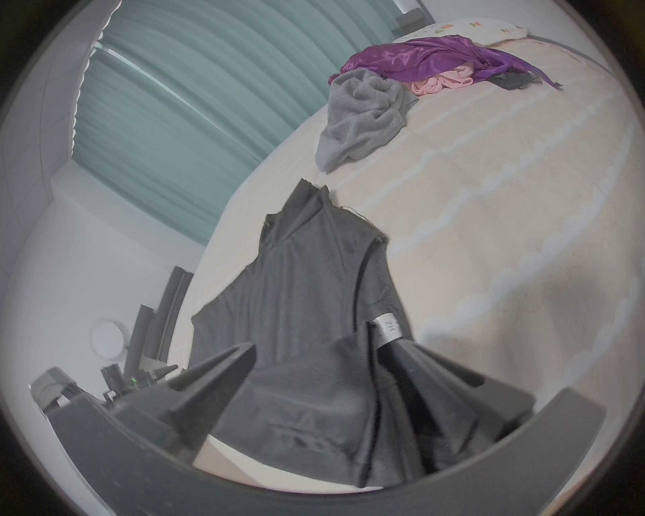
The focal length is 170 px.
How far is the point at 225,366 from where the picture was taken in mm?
66

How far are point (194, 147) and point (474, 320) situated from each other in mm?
2065

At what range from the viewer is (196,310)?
0.54m

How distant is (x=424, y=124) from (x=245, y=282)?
0.41m

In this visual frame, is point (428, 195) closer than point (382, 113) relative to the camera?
Yes

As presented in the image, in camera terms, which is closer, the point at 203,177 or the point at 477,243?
the point at 477,243

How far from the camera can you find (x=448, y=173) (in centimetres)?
14.2

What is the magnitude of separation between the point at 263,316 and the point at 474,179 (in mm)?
298

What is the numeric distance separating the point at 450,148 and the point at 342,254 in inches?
7.14

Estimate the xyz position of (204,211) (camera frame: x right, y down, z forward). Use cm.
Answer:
(-147.4, -58.1, 188.2)

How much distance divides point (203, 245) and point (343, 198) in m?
2.81

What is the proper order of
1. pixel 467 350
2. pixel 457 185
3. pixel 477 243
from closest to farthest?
1. pixel 467 350
2. pixel 477 243
3. pixel 457 185

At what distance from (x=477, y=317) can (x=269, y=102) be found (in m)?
1.66

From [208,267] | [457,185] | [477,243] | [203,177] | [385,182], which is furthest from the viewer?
[203,177]

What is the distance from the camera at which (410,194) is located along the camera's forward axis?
167 mm

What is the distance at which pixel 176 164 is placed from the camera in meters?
1.33

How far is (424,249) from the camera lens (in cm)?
13.6

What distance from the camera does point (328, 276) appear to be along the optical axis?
0.19 m

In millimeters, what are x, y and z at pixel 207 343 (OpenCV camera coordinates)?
(-266, 198, 334)

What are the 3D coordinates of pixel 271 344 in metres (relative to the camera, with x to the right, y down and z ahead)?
(-0.063, 0.107, 0.198)

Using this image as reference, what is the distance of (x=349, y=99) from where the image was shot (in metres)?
0.22

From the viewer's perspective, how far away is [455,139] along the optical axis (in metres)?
0.15
